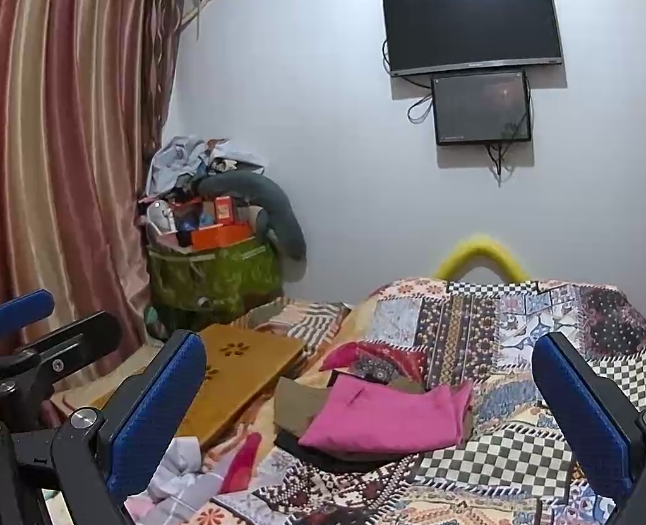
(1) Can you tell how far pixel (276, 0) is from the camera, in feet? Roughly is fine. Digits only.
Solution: 6
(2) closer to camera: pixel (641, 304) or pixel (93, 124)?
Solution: pixel (641, 304)
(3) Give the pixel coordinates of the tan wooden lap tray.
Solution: (246, 371)
